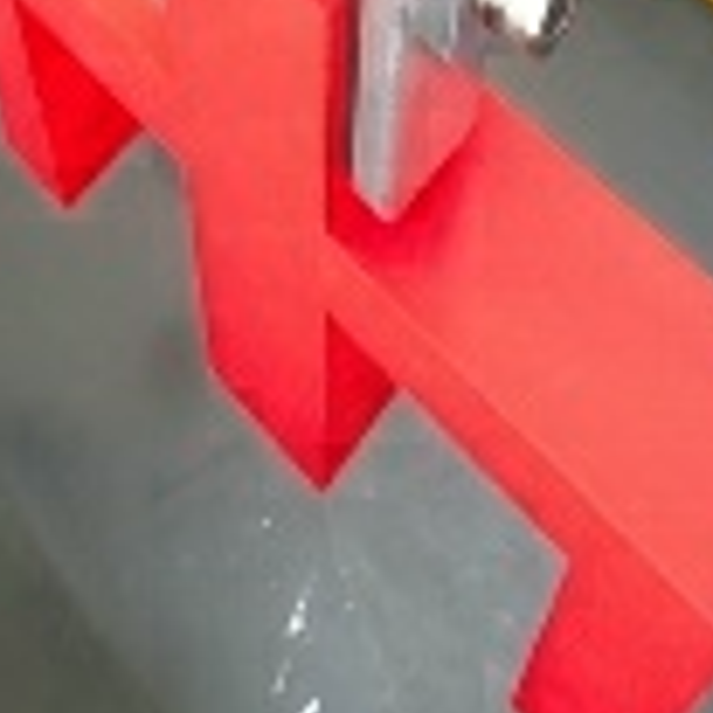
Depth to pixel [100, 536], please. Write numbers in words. four hundred five millimetres
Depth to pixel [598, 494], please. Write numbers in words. one hundred thirty-seven millimetres
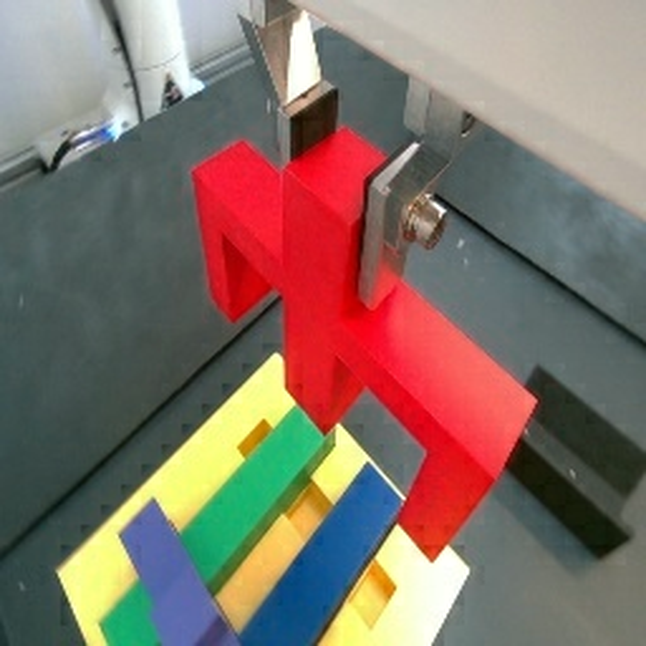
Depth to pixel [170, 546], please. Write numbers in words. two hundred seventy-five millimetres
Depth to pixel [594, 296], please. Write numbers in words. five hundred six millimetres
